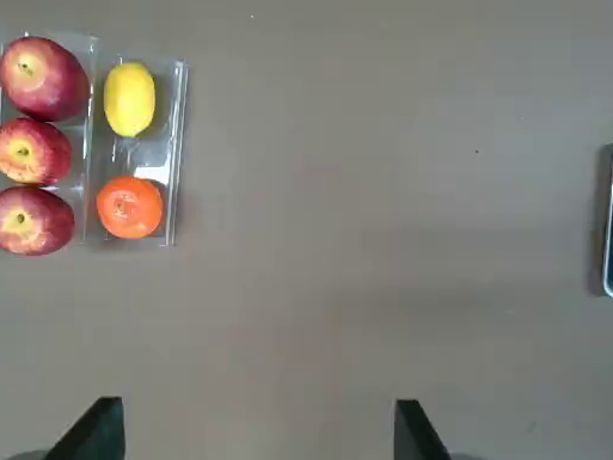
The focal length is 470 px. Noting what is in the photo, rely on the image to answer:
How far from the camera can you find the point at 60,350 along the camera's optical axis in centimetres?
61.8

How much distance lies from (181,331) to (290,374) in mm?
163

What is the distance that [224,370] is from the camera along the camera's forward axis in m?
0.630

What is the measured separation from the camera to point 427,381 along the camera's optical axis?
64.5 cm

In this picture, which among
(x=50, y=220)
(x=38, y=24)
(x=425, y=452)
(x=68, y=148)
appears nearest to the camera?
(x=425, y=452)

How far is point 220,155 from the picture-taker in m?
0.609

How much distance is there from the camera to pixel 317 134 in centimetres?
61.3

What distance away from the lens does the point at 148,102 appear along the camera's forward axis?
0.541m

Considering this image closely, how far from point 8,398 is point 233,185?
43.9cm

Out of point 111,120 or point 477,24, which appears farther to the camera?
point 477,24

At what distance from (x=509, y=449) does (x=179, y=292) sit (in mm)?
520

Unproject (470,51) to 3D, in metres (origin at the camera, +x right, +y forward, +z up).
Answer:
(0.209, 0.615, 0.228)

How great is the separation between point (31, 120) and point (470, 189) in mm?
534

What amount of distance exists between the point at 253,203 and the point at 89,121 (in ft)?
0.758

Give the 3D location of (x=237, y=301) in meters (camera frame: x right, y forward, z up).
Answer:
(-0.095, 0.624, -0.098)

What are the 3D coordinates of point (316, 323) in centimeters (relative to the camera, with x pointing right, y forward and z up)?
(1.2, 63.2, -12.8)

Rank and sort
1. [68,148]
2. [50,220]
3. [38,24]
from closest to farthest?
1. [50,220]
2. [68,148]
3. [38,24]

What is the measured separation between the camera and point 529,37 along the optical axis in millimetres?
617

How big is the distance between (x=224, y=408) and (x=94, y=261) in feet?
0.886

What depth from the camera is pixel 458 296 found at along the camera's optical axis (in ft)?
2.094

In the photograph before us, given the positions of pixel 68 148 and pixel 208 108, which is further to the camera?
pixel 208 108

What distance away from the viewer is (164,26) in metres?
0.594

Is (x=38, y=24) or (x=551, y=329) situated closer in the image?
(x=38, y=24)
